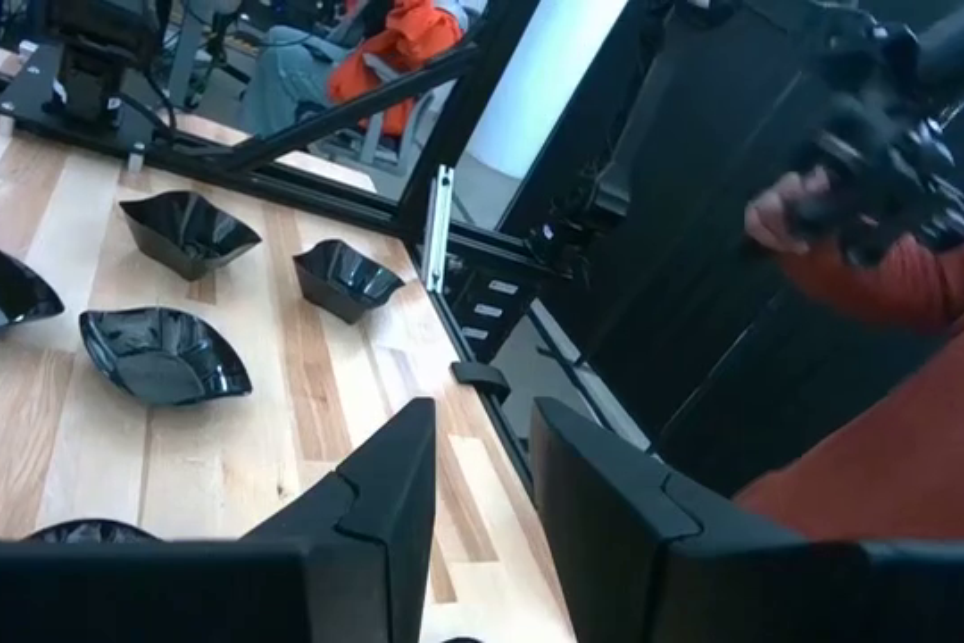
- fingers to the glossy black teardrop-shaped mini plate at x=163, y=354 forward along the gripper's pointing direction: 9.4 inches
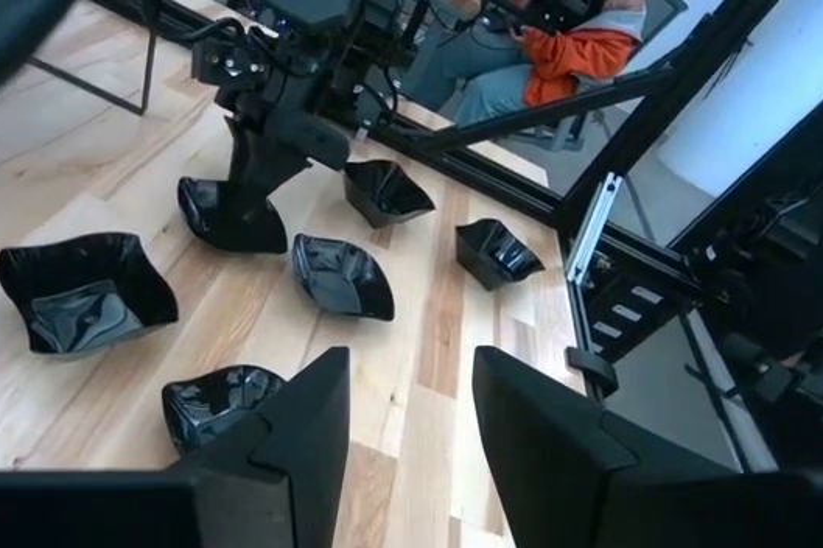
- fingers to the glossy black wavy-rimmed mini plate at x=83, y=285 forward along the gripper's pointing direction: 9.1 inches
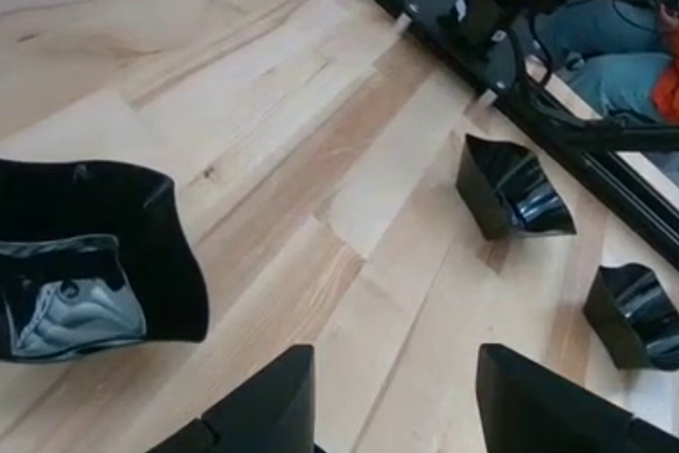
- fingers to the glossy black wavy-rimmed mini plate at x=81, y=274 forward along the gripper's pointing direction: 5.5 inches
